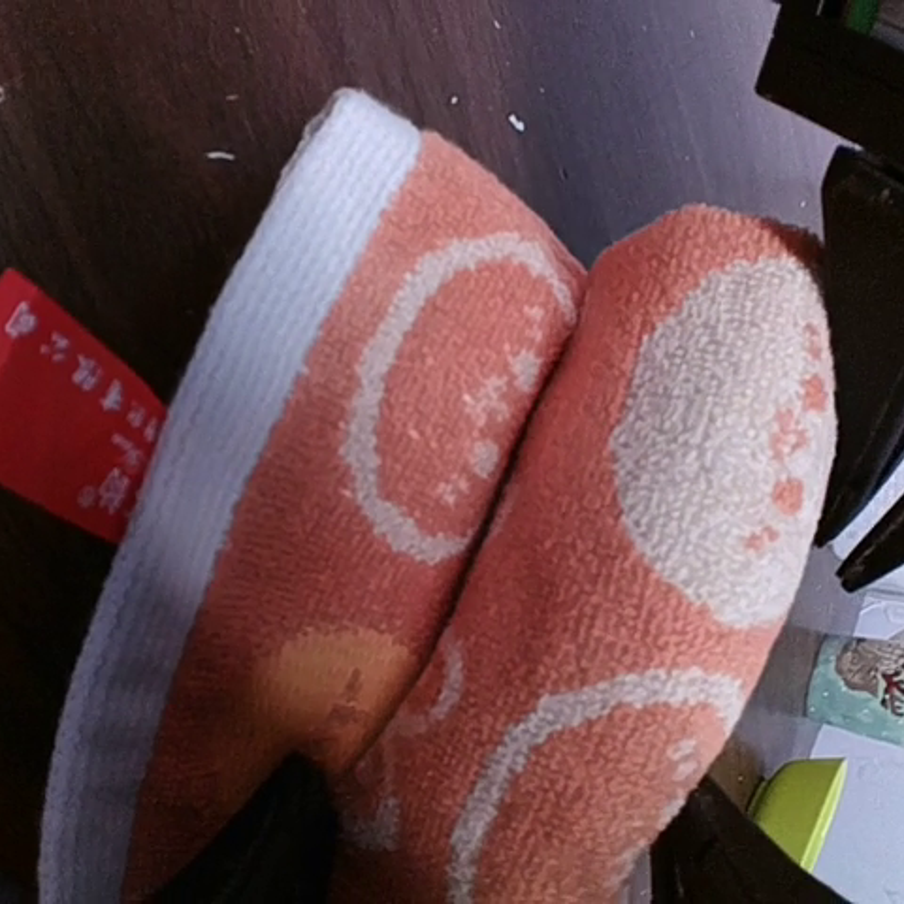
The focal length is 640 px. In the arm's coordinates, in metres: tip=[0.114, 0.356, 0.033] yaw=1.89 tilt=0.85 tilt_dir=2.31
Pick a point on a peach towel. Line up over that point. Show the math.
Peach towel: pixel (511, 742)
Going straight down, the gripper lands at: (367, 722)
Gap right in the picture ≈ -0.014 m (as if seen from straight overhead; perspective puts the point's pixel right of the landing spot)
Gap up in the picture ≈ 0.024 m (as if seen from straight overhead; perspective puts the point's pixel below the landing spot)
Picture right, in the arm's axes = (cos(yaw), sin(yaw)) = (cos(1.89), sin(1.89)) = (-0.314, 0.949)
Picture up, in the arm's axes = (-sin(yaw), cos(yaw)) = (-0.949, -0.314)
Move = gap right * picture right + gap up * picture up = -0.014 * (-0.314, 0.949) + 0.024 * (-0.949, -0.314) = (-0.018, -0.021) m
Goal = tip + move = (0.114, 0.356) + (-0.018, -0.021) = (0.096, 0.335) m
Distance to move = sqrt((-0.018)^2 + (-0.021)^2) = 0.028 m
Lined up before the move (within 0.02 m)? 0.028 >= 0.02, so no
